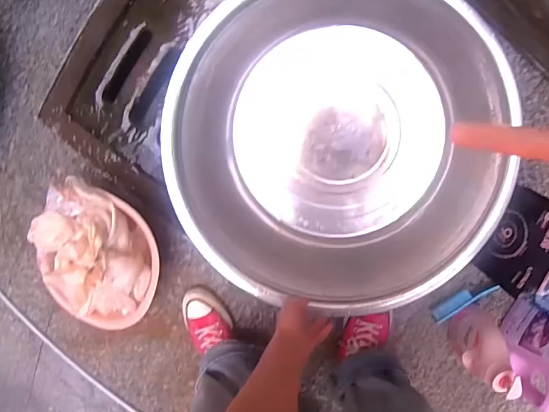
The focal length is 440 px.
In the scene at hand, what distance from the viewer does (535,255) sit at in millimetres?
634

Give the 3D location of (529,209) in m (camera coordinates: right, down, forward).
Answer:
(0.425, 0.006, 0.652)

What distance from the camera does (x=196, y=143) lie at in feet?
2.354

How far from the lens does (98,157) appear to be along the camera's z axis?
2.803ft

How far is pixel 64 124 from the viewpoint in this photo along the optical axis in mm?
839

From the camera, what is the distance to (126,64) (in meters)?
0.812

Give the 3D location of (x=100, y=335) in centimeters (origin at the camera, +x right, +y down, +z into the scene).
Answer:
(-43.1, 29.0, 96.1)

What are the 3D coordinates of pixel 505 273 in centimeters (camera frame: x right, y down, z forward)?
(39.1, 11.8, 67.7)

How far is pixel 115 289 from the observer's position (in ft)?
2.485

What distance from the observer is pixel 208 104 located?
2.318 feet

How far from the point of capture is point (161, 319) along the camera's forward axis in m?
0.929

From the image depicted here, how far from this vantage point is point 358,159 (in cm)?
81.4

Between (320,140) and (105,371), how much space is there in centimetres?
73.6
